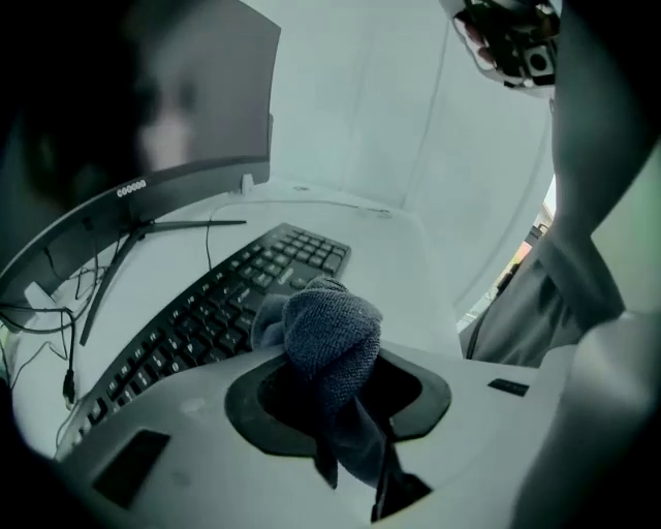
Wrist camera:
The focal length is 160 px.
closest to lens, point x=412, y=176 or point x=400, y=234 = point x=400, y=234
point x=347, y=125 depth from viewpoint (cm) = 49.0
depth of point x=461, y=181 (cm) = 45.0
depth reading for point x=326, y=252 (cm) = 21.9
